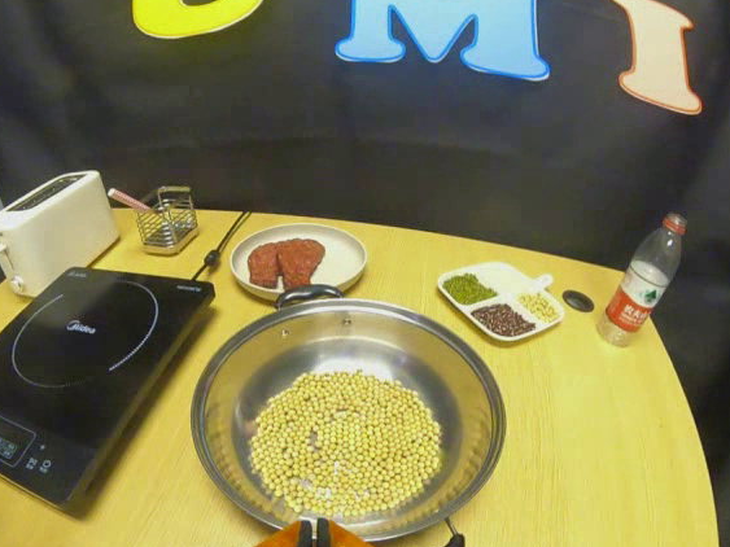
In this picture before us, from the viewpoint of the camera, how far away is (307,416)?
37.1 cm

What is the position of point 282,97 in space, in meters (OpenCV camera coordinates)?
(-0.133, -0.362, 0.674)

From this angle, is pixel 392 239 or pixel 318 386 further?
pixel 392 239

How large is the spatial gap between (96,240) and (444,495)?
0.681m

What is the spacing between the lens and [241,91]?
67.1cm

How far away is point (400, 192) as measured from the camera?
2.449 feet

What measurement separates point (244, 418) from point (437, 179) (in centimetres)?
56.2

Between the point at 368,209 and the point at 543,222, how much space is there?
327 millimetres

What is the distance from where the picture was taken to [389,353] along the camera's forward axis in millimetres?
426

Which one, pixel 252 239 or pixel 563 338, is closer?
pixel 563 338

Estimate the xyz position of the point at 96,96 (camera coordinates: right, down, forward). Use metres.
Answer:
(-0.518, -0.453, 0.658)

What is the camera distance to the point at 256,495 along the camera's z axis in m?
0.272

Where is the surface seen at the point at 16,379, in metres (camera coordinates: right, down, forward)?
(-0.378, 0.109, 0.322)

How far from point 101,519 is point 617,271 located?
2.971 ft

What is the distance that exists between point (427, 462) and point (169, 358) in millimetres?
287

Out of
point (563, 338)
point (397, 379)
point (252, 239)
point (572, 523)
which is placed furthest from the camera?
point (252, 239)

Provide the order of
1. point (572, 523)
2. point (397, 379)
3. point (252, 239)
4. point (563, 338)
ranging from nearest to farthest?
point (572, 523), point (397, 379), point (563, 338), point (252, 239)

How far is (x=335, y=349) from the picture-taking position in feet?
1.400

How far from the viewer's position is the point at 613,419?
403 mm

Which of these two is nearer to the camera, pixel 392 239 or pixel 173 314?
pixel 173 314

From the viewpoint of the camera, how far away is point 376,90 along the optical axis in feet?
2.137

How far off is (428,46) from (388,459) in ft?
2.232

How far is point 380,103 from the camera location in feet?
2.178
